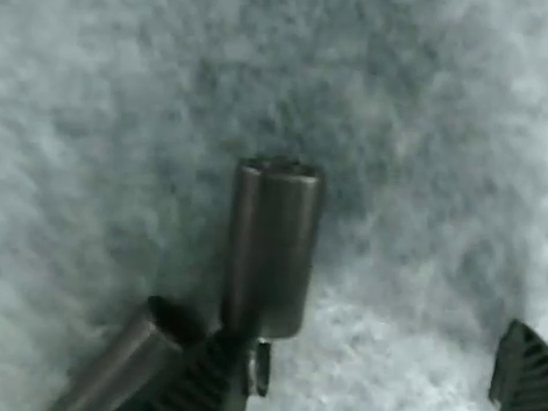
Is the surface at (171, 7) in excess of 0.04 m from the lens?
Yes
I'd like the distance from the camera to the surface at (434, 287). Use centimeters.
10.8 cm
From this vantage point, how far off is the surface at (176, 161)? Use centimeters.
10.5 cm
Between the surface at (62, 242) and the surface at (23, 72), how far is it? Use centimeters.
3.3 cm
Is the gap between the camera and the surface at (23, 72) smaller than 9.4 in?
Yes
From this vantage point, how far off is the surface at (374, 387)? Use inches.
4.4 in
